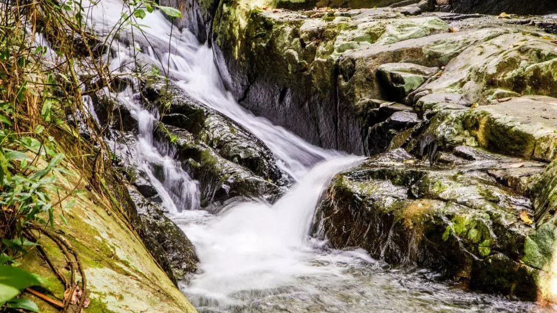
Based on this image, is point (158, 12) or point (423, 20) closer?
point (423, 20)

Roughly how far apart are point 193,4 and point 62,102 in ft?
45.1

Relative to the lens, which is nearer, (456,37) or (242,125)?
(456,37)

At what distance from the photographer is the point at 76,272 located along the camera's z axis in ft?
5.44

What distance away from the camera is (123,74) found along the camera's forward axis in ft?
7.82

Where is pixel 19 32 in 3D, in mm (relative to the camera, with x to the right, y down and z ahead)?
(-1675, -803, 2285)

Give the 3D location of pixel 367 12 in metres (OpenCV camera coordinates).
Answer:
(2.72, -4.40, 10.83)

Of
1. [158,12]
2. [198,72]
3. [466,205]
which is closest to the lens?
[466,205]

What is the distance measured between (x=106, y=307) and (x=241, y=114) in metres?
9.85

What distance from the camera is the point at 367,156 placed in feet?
25.7

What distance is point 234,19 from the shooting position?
444 inches

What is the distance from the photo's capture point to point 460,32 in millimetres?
8000

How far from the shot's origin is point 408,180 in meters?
4.77

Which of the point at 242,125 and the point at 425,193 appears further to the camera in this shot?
the point at 242,125

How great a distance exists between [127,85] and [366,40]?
6.38 metres

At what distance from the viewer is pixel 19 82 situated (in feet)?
6.84

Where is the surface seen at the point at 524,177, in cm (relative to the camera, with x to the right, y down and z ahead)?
(281, 24, 404)

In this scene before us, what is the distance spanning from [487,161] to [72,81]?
4829mm

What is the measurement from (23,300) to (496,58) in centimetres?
727

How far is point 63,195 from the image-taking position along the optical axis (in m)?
2.12

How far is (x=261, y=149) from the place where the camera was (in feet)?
27.3

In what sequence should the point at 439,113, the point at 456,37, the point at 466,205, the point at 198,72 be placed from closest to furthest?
the point at 466,205 < the point at 439,113 < the point at 456,37 < the point at 198,72

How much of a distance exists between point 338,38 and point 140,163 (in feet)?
18.4
